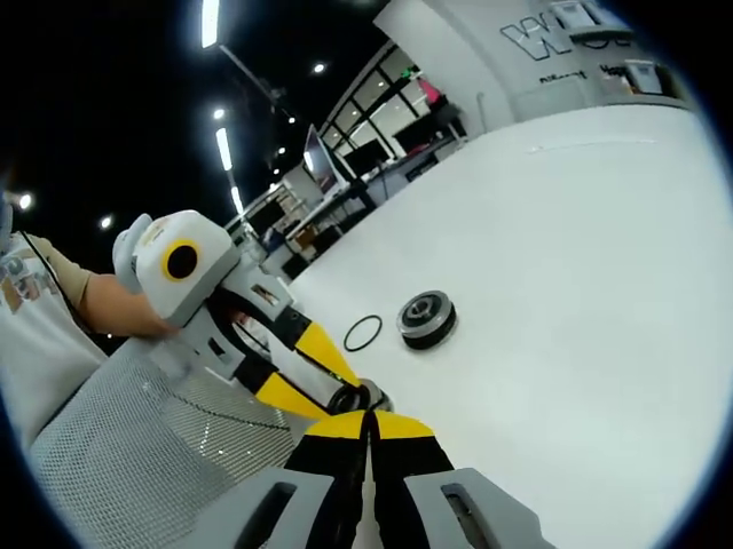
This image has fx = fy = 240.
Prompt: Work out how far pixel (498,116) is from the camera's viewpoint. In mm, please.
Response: 1288mm

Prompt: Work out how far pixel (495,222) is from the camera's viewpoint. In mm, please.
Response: 237mm

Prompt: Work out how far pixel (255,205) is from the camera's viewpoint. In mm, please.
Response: 3826mm

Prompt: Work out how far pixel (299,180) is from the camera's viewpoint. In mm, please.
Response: 4041mm

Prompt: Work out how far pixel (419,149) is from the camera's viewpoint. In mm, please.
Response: 1997mm

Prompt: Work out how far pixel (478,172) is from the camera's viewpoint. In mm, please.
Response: 427mm

